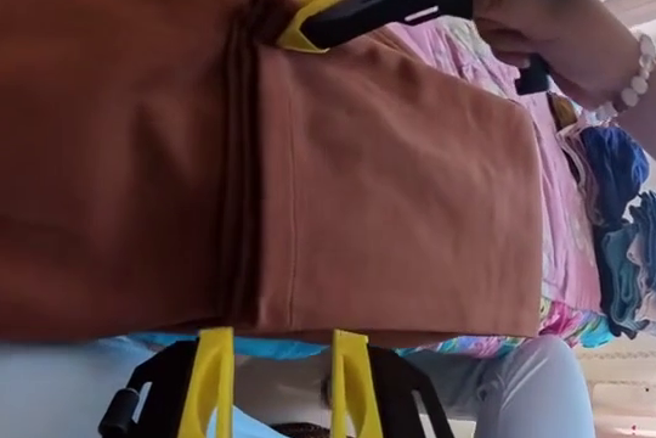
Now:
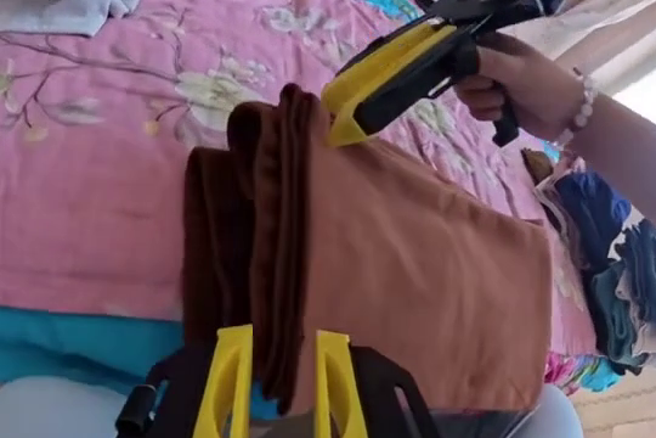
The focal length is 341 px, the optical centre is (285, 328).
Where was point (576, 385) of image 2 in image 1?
[576, 339]
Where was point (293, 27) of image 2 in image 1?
out of view
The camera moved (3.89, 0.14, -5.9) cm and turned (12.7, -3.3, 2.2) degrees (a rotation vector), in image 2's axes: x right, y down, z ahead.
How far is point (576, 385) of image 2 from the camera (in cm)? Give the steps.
Same point in image 1: (576, 339)
Lens distortion: too large to triangulate
Estimated depth ≈ 68.1 cm
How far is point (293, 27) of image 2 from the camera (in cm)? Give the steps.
Same point in image 1: out of view, so can't triangulate
Estimated depth ≈ 44.0 cm
